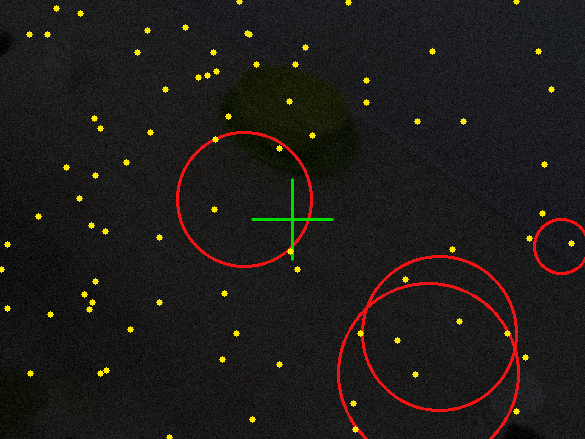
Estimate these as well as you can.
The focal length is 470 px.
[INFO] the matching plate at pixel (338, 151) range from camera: 18.8 in
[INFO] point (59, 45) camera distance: 16.3 in
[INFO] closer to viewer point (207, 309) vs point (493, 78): point (207, 309)
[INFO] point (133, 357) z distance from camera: 11.3 in
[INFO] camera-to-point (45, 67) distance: 18.2 in
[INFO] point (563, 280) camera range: 18.3 in
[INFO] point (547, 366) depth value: 14.8 in
